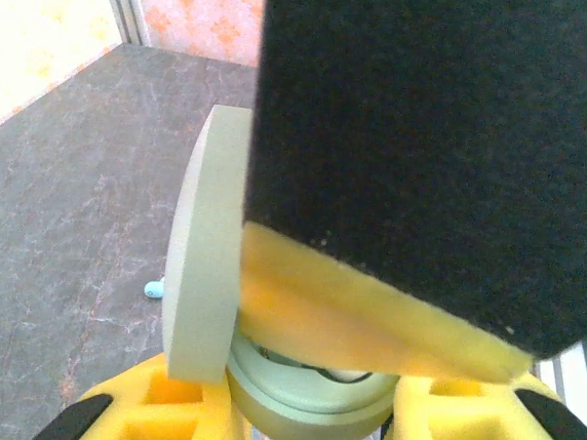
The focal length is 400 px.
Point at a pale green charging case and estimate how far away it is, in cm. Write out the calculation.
Pixel: (304, 392)
Edges: (229, 375), (383, 423)
Apparent size = sqrt((383 - 229)**2 + (423 - 375)**2) = 161 px
True size ~ 3.1 cm
Distance from the camera = focal length * true size / apparent size = 400 * 3.1 / 161 = 7.7 cm
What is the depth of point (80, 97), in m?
0.634
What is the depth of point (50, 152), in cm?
53.9
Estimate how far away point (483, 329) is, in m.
0.040
